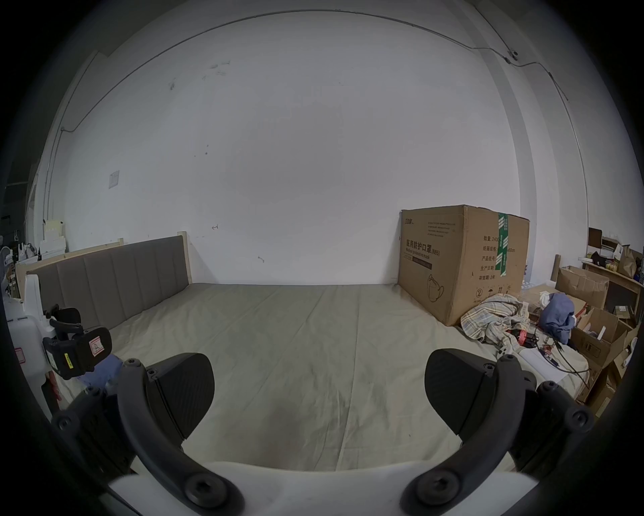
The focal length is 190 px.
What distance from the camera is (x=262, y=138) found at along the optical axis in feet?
3.409

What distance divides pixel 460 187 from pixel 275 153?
52.01 inches

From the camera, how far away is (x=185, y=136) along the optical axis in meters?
1.002

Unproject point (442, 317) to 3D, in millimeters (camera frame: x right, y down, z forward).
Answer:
(516, 252, 685)

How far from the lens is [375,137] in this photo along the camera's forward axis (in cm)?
104.5

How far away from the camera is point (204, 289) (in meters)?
1.066

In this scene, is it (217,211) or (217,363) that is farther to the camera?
(217,211)

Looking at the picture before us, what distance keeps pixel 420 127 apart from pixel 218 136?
4.633 ft

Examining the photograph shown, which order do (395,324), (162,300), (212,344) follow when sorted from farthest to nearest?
(162,300) > (395,324) > (212,344)

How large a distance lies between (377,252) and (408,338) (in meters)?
0.684

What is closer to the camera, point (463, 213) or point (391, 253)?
point (463, 213)

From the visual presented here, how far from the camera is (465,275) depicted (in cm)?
60.4

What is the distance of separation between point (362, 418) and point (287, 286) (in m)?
0.934

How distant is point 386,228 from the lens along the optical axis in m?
1.169

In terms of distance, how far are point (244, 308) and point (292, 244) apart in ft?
1.662

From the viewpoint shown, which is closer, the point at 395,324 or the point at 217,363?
the point at 217,363

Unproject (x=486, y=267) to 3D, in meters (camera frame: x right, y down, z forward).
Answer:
(0.676, 0.039, 0.596)

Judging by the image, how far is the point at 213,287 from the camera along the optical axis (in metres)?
1.117

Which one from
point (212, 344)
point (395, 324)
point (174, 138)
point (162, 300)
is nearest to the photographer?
point (212, 344)

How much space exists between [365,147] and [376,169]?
0.160 meters

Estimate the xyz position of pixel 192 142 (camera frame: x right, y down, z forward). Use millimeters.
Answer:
(-952, -852, 1017)

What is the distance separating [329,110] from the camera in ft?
3.302

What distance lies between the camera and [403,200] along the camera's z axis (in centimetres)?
113.1
